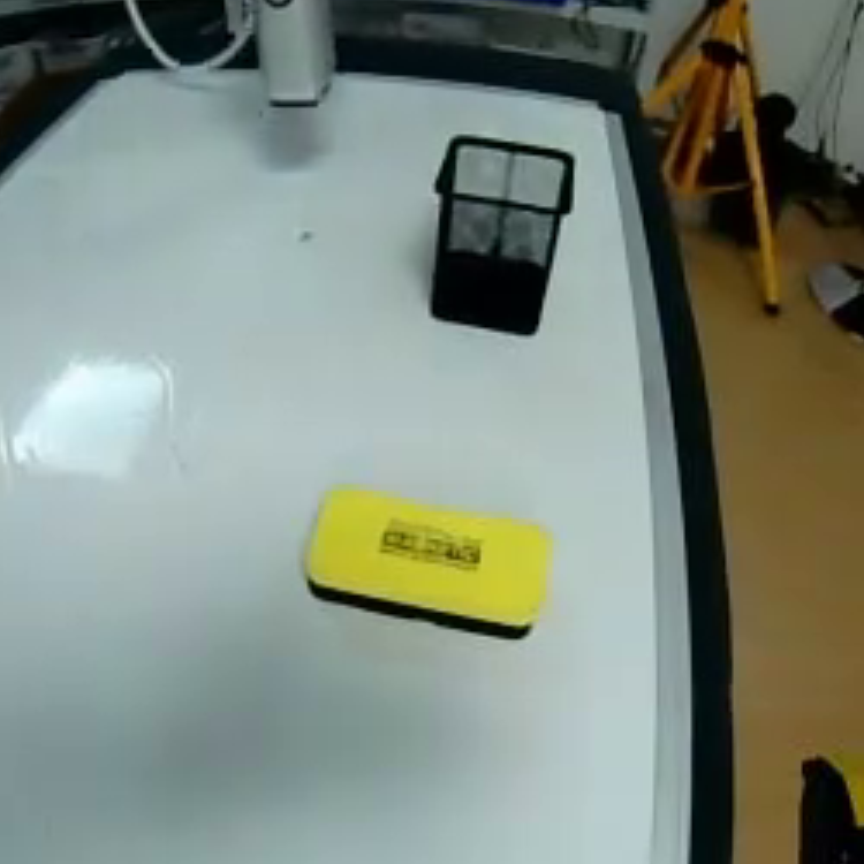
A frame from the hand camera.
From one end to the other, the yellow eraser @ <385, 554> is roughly 4.2 inches.
